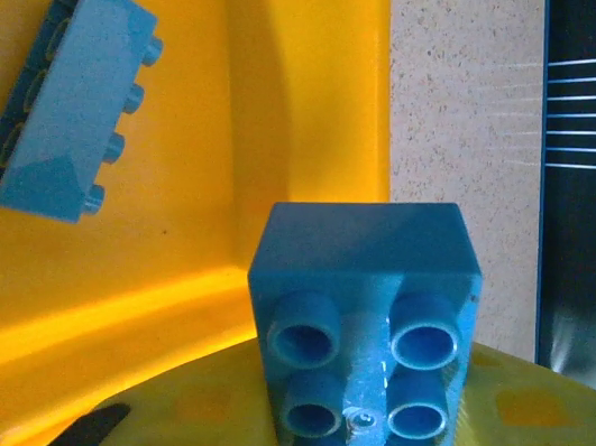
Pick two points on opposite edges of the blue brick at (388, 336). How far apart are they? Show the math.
Actual span ≈ 3.2 cm
Endpoints: (258, 336), (473, 336)
Apparent span = 473 - 258 = 215 px
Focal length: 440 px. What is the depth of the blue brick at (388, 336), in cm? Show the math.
Depth = focal length × actual span / apparent span = 440 × 3.2 / 215 = 6.5 cm
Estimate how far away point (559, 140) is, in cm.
48.4
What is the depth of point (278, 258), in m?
0.063
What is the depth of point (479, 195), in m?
0.369
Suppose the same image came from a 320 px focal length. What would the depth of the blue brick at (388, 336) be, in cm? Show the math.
Depth = focal length × actual span / apparent span = 320 × 3.2 / 215 = 4.8 cm
